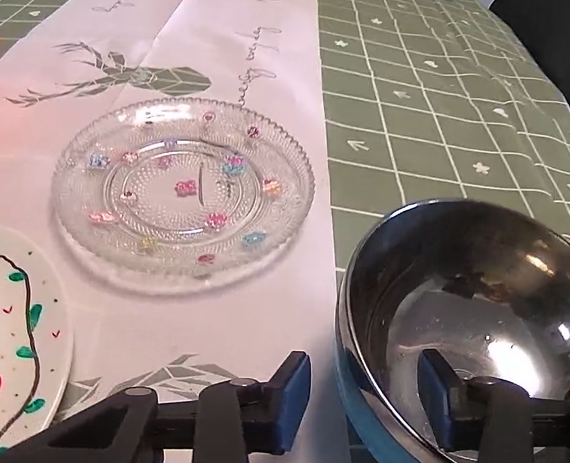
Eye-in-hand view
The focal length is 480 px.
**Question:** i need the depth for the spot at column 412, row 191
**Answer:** approx. 30.9 centimeters

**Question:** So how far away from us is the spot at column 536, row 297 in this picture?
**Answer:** approx. 19.0 centimeters

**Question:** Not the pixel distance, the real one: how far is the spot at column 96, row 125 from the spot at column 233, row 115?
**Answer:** approx. 9.5 centimeters

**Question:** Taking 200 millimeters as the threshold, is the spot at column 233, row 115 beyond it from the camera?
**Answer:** yes

